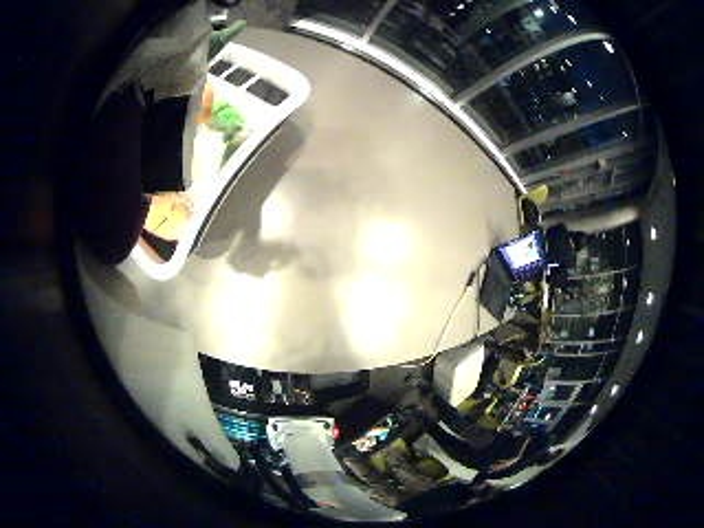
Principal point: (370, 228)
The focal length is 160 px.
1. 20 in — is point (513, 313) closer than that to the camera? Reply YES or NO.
NO.
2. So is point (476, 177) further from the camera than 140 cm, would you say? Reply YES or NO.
NO.
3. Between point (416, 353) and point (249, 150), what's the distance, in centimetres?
Just about 57.7 cm.
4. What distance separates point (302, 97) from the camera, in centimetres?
Maybe 21.0 cm.
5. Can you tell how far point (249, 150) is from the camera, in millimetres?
Roughly 168 mm from the viewpoint.
